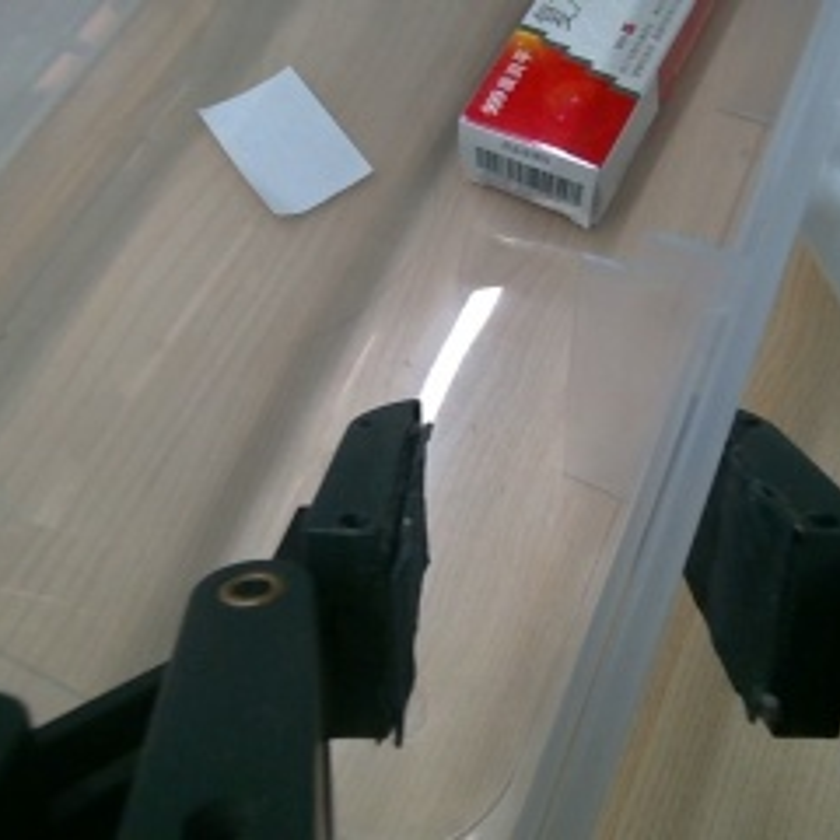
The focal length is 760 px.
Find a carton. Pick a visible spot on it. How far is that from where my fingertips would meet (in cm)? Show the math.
Where the fingertips would meet: pixel (537, 470), depth ≈ 11.4 cm
Carton: pixel (568, 96), depth ≈ 19.4 cm
Forward = object depth − fingertip depth = 19.4 − 11.4 = 8.0 cm
Right of the fingertips ≈ 1.5 cm
Down from the fingertips ≈ -9.0 cm
Straight-line distance = √(forward² + right² + down²) = √(8.0² + 1.5² + (-9.0)²) = 12.1 cm
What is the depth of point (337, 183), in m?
0.221
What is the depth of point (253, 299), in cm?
21.1
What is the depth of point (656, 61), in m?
0.197
